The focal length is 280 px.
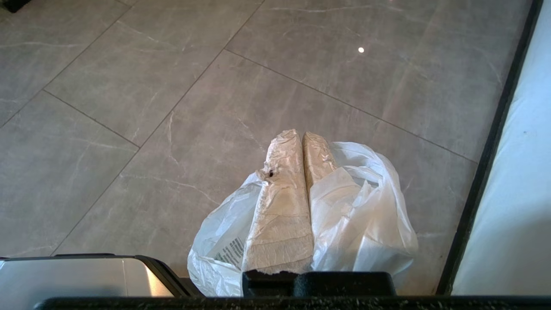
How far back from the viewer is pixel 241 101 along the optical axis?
0.838m

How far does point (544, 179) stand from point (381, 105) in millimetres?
410

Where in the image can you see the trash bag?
(366, 215)

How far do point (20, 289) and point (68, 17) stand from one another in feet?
3.298

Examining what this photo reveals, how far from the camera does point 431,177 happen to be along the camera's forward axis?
2.362ft

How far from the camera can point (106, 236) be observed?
69.1cm

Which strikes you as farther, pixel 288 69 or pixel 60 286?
pixel 288 69

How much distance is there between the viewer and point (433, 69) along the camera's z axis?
2.819 feet

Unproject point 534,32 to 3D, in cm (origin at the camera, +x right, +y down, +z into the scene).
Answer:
(82.8, -39.3, 87.4)

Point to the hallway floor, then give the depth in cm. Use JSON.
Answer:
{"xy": [172, 85], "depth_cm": 87.0}

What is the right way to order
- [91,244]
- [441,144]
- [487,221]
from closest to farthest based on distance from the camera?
[487,221] → [91,244] → [441,144]

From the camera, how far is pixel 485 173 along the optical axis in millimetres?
713

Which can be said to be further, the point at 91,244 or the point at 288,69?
the point at 288,69

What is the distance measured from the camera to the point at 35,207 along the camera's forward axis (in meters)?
0.728

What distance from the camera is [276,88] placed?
0.852 metres

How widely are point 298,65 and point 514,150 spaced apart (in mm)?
608

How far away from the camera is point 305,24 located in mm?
956

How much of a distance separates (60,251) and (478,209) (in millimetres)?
1028

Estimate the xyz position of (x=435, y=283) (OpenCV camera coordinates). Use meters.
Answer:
(0.373, 0.294, 0.635)
